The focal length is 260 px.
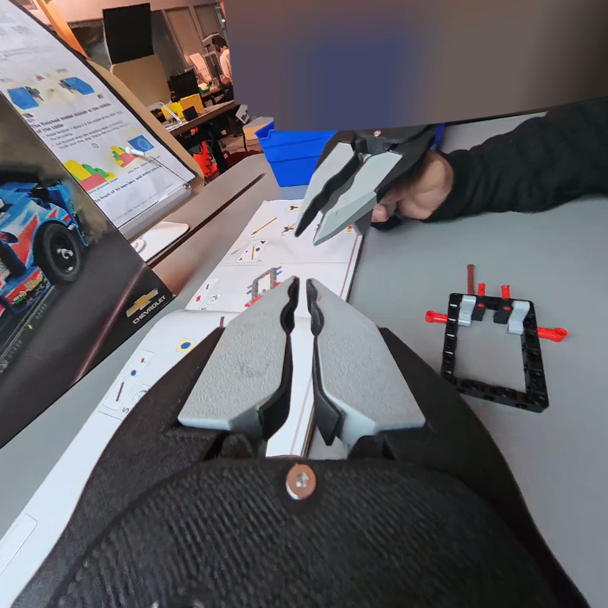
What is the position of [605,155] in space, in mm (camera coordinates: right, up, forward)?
(282, 139, 238)

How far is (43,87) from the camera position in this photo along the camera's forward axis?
0.338 metres

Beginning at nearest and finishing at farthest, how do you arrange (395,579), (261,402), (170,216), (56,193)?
(395,579)
(261,402)
(56,193)
(170,216)

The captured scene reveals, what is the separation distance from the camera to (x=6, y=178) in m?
0.201

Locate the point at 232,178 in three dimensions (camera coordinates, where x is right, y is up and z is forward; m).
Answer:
(-0.182, 0.320, 0.653)

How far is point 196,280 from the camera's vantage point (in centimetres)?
35.2

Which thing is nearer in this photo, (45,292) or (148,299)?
(45,292)

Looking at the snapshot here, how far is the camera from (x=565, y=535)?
0.386 ft

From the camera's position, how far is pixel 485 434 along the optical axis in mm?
62

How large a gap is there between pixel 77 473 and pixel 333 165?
0.328 m

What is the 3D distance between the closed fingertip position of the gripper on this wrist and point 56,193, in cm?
24.3

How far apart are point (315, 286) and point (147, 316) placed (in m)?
0.275

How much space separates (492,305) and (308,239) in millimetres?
220

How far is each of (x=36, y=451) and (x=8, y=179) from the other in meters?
0.227

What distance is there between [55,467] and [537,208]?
0.506 metres

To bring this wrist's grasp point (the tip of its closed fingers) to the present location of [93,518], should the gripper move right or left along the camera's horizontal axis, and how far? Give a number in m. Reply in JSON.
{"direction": "left", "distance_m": 0.039}

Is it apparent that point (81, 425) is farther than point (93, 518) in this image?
Yes

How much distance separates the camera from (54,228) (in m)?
0.229

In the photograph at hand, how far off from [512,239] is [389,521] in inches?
12.00

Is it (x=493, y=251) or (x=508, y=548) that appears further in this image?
(x=493, y=251)

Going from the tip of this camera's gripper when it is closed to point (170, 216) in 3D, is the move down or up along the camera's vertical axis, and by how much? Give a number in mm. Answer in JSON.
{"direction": "up", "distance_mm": 179}

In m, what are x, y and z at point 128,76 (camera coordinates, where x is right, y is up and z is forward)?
(-0.970, 1.257, 1.410)

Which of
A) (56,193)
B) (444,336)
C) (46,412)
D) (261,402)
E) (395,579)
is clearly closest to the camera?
(395,579)

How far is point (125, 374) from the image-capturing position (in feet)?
0.788

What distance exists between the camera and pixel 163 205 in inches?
15.17

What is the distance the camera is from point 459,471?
5.5 cm

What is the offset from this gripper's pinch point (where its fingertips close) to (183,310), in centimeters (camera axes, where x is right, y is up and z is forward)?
(-13.8, -2.2, 13.9)
